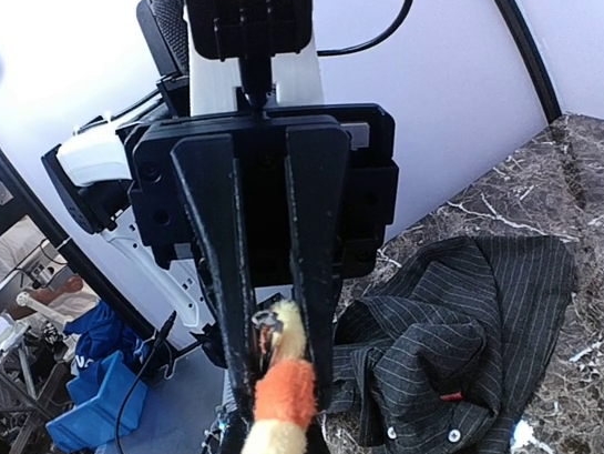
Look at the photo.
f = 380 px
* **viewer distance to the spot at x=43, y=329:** 282 centimetres
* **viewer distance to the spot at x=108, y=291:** 72 centimetres
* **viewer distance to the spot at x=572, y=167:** 52 centimetres
